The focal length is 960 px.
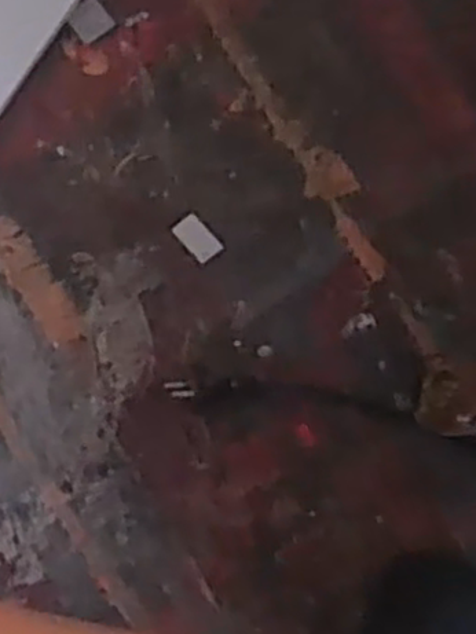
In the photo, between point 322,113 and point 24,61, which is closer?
point 24,61

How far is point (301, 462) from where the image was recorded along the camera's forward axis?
72.9 cm

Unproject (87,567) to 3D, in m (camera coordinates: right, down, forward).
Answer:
(-0.108, 0.178, 0.700)

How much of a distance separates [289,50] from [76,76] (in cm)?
17.1

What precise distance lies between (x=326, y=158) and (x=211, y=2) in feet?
0.486

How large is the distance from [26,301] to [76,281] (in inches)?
1.52

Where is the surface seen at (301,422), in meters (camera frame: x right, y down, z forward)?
(0.047, 0.078, 0.729)

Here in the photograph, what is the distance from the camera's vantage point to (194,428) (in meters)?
0.715

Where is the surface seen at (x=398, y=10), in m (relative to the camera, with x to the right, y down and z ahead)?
(0.124, -0.238, 0.734)

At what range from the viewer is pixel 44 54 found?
0.691 metres

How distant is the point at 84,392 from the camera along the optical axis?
70.0 centimetres

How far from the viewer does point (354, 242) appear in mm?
737

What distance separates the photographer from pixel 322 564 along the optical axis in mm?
728

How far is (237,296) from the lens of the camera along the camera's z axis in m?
0.718

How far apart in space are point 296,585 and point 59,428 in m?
0.208

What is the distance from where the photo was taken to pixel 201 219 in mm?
712

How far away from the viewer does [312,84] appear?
2.450 feet

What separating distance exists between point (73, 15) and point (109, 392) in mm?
283

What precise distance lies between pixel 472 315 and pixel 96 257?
290 millimetres
